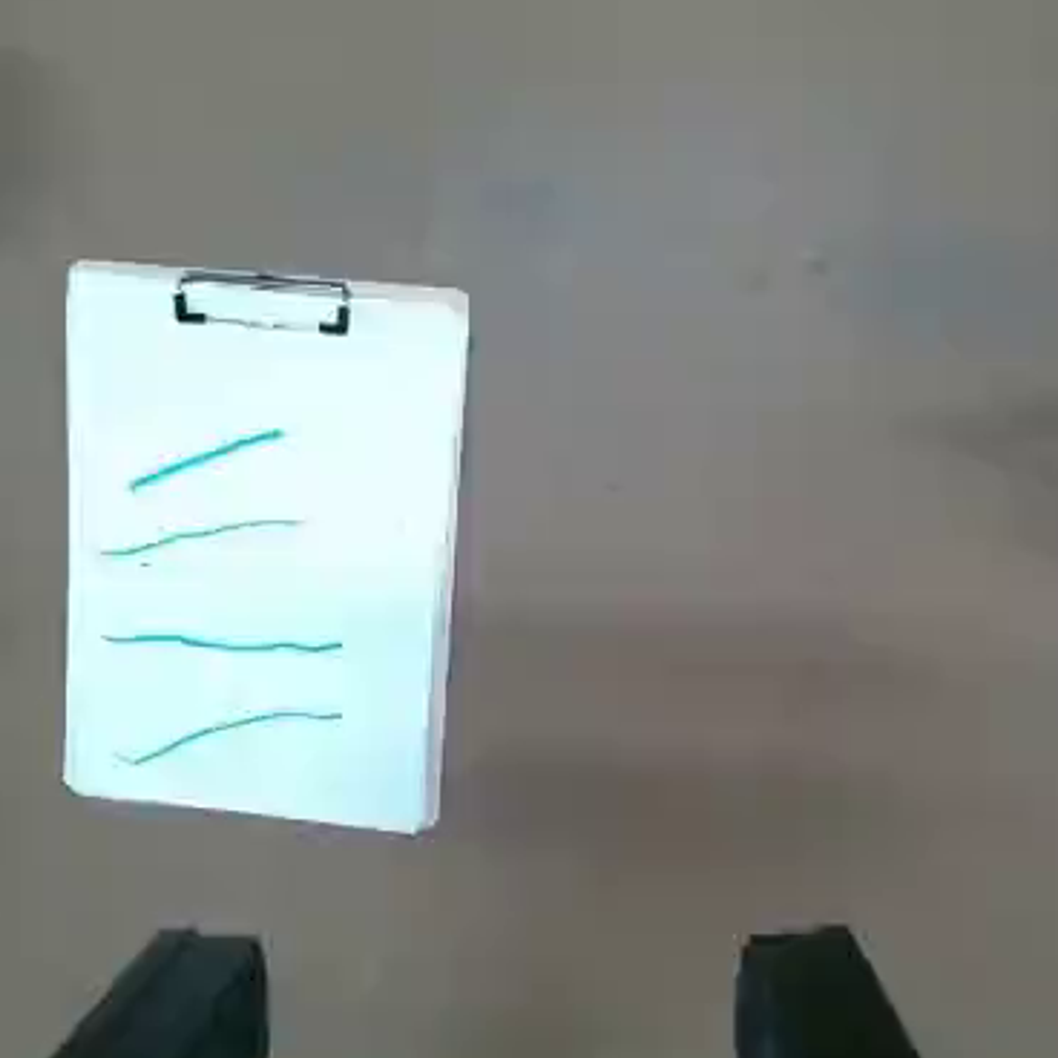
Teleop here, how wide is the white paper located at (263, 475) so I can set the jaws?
218mm
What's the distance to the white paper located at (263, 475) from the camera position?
620mm
